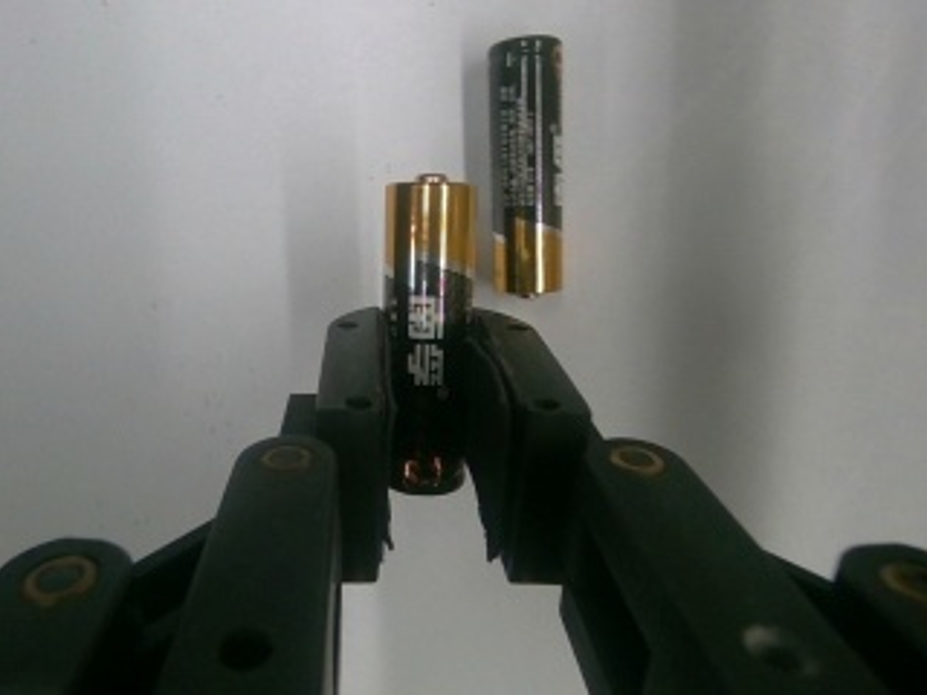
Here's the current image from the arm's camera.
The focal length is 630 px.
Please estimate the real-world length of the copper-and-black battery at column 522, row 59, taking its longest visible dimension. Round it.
~0.05 m
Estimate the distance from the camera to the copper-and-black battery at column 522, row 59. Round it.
~0.12 m
